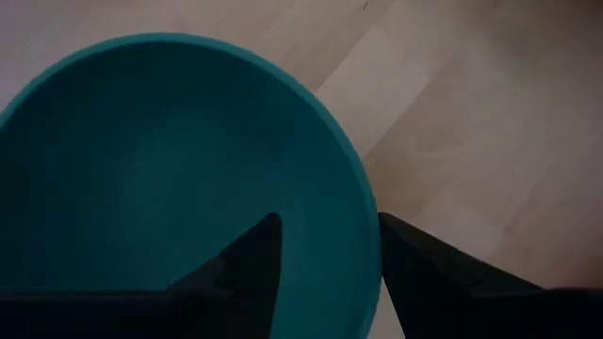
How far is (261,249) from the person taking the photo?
0.07 metres

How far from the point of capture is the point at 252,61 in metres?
0.10

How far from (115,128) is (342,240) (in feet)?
0.38

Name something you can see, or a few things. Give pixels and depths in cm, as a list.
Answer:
- teal bowl (141, 161): 15.5 cm

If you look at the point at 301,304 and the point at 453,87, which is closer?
the point at 301,304

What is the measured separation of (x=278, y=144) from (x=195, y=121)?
4.3cm

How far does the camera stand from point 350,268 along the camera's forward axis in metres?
0.12

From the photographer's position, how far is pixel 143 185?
0.16 m

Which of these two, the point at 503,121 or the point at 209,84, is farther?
the point at 503,121

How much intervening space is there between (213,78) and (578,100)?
0.18 metres

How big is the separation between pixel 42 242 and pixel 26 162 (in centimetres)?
3.7

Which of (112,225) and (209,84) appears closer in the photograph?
(209,84)

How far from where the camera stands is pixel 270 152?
152mm

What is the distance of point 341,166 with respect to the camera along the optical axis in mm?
114

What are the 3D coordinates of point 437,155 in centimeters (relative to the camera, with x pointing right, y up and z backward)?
(7.3, 0.9, -16.6)

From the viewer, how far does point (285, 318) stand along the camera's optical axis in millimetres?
142

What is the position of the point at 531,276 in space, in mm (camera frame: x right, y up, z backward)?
(126, -57, -167)

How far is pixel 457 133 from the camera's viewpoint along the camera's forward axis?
0.16 m
